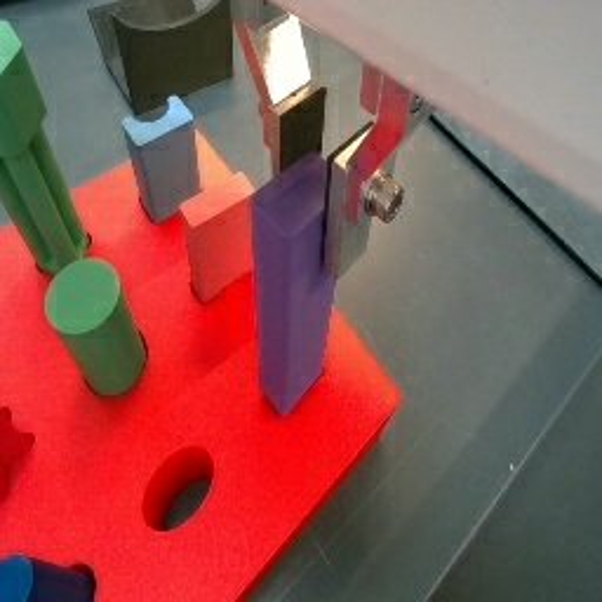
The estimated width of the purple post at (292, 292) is 3.3 cm.
